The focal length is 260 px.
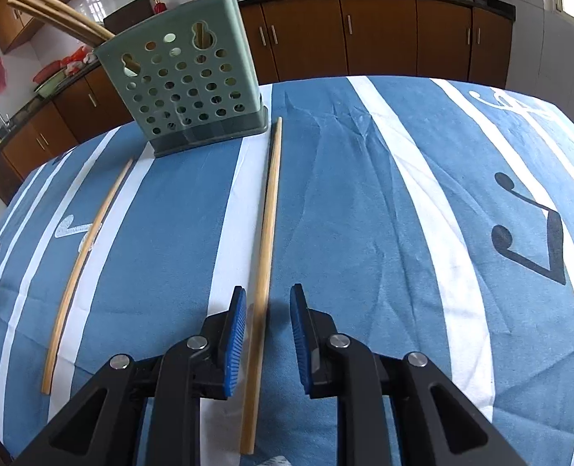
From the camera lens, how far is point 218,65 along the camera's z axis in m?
0.18

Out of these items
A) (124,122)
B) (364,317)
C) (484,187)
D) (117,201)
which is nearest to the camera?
(364,317)

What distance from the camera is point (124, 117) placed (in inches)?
52.02

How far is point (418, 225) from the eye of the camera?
6.07 inches

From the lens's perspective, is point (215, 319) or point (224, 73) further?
point (224, 73)

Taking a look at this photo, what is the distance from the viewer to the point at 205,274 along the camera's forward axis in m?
0.16

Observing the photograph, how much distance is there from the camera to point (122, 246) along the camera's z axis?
18.4cm

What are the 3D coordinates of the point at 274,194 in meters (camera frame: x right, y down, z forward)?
(-0.009, -0.028, 0.185)

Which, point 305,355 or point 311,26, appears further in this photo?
point 311,26

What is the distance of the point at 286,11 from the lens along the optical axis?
35.87 inches

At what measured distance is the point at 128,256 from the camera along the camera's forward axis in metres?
0.18

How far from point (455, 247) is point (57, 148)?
82.87 inches

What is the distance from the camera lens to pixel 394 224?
15.8 cm

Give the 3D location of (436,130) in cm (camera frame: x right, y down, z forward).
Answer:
(15.4, -10.3, 21.4)

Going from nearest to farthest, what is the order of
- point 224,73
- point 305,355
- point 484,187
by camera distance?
point 305,355 < point 484,187 < point 224,73

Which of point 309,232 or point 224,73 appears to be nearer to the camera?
point 309,232

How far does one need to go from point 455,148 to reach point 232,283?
225 millimetres

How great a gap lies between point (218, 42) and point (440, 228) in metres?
0.22

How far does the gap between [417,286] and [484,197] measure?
0.10 m

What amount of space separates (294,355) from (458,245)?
12.1 centimetres

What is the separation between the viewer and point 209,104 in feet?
0.70

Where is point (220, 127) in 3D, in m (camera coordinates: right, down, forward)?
(-0.065, -0.106, 0.237)

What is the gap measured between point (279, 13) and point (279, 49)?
0.21 m
